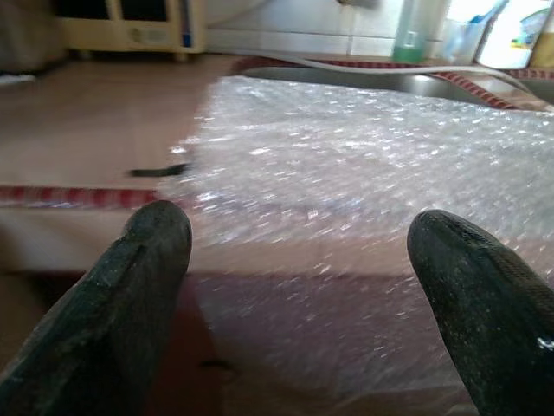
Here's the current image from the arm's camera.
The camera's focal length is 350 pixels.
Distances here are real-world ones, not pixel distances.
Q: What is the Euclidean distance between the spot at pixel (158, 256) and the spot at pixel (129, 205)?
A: They're about 21.7 centimetres apart.
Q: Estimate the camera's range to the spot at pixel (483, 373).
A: The depth is 6.8 centimetres.
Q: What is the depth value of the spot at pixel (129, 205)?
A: That's 27.4 centimetres.
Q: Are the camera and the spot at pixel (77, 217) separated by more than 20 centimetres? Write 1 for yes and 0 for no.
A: 1
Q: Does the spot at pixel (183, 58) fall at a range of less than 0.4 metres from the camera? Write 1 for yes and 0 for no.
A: 0
